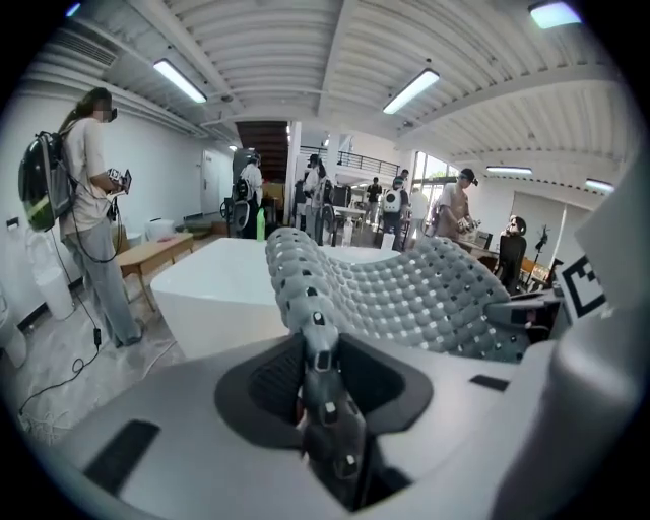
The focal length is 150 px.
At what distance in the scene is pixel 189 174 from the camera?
9.285 ft

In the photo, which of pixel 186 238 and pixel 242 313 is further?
pixel 186 238

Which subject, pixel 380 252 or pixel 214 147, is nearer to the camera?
pixel 380 252

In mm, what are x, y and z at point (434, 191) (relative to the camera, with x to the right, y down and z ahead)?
(5072, -3108, 5725)

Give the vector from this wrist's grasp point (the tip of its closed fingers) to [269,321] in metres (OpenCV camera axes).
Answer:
(-0.194, 0.165, 0.392)

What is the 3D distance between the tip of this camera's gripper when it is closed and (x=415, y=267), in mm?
173

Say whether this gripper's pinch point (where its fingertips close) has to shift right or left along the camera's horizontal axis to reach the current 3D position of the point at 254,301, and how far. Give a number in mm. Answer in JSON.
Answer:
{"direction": "left", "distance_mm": 231}

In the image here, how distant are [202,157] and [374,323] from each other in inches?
212.29

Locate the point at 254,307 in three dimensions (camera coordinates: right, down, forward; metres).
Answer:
(-0.225, 0.158, 0.470)

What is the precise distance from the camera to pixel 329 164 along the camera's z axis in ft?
9.581

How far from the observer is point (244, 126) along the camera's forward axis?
2.615 m

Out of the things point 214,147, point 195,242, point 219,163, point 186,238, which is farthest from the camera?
point 219,163

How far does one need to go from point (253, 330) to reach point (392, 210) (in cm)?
289.4

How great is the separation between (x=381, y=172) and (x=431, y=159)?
107.86 inches

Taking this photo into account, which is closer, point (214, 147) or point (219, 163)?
point (214, 147)

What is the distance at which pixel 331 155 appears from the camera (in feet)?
9.425

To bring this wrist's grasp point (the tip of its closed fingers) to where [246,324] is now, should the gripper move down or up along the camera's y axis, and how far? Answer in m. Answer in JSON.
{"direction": "down", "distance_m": 0.183}

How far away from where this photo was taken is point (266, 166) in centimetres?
386.1

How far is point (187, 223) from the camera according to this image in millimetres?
2832

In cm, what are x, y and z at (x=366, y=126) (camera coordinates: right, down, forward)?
(94.4, -289.1, 263.2)

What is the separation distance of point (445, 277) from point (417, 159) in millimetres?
9273

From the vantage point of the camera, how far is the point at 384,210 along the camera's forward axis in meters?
2.723

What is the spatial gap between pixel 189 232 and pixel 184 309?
342.3cm

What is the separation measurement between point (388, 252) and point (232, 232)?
10.359 feet

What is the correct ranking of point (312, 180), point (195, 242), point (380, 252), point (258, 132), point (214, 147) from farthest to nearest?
point (214, 147)
point (258, 132)
point (195, 242)
point (312, 180)
point (380, 252)

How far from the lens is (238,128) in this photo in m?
2.630

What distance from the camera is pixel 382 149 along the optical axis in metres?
7.028
